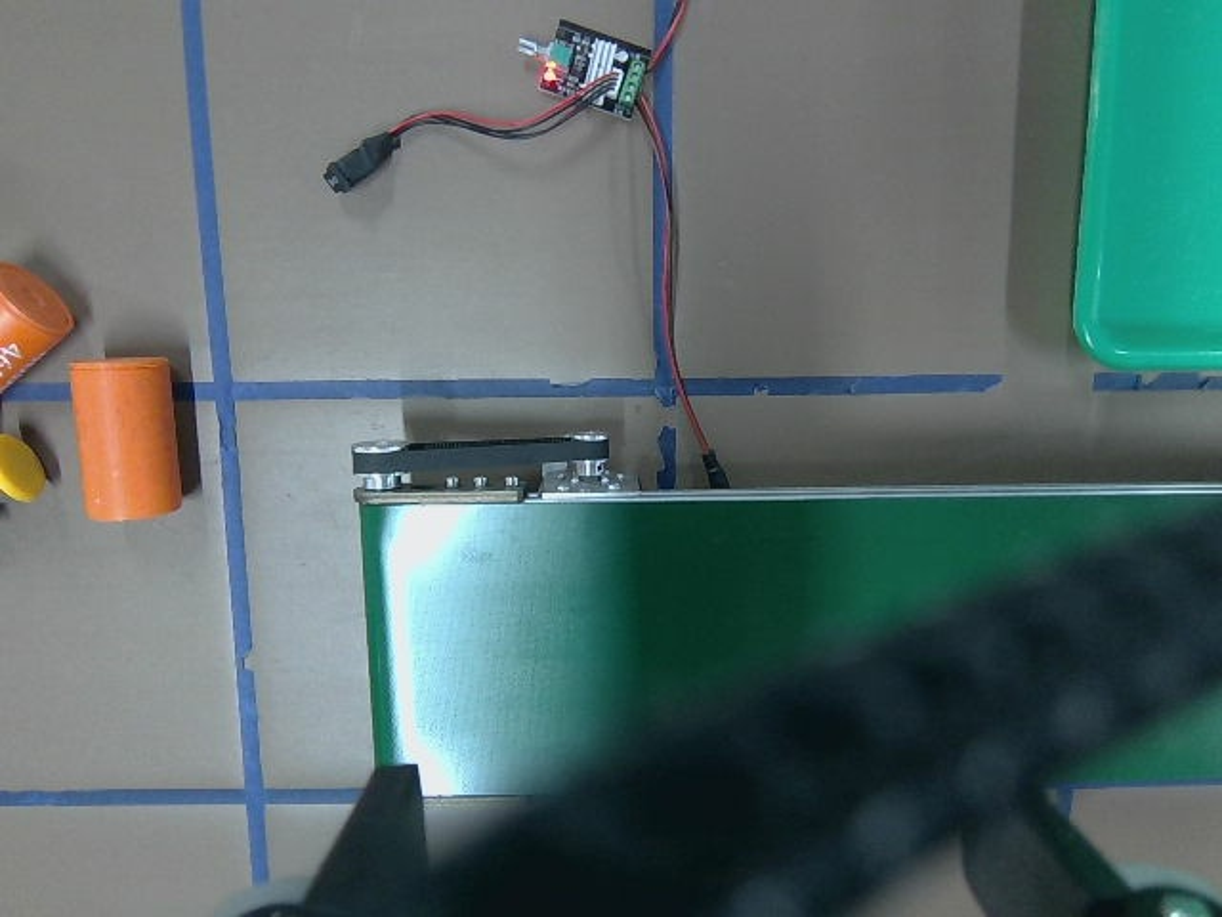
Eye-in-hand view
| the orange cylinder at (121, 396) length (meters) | 0.080 |
